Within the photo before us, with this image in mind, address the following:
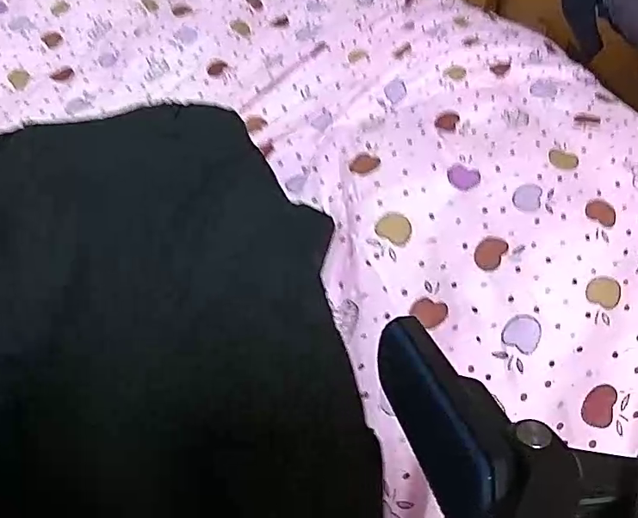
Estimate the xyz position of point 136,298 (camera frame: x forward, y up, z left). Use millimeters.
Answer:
(155, -13, 55)

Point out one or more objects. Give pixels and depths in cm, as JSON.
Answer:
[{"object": "pink apple-print sheet", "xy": [560, 249], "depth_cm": 25.1}, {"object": "bed", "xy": [517, 147], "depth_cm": 30.1}]

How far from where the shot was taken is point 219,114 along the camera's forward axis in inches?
9.33

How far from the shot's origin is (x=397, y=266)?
258 mm

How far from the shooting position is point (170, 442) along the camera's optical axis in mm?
128

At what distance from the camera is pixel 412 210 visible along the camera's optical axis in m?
0.279

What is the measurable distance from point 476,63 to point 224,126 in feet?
0.749

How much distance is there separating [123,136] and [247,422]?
5.64 inches

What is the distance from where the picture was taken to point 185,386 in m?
0.139

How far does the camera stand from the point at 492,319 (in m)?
0.235

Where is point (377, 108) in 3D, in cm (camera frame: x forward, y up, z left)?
(34.2, 9.7, -4.1)

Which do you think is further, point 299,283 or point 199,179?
point 199,179

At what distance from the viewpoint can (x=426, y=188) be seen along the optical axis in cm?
28.7

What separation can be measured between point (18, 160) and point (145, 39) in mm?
234

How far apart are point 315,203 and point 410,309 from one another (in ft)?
0.274

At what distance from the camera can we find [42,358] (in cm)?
13.4

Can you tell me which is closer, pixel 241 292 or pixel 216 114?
pixel 241 292

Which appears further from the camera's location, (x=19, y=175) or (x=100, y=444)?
(x=19, y=175)
